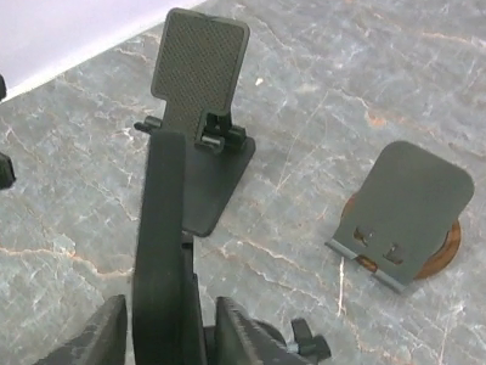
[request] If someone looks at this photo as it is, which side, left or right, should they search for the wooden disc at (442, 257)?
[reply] Right
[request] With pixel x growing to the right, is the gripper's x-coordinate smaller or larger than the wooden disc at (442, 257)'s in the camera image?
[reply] Smaller
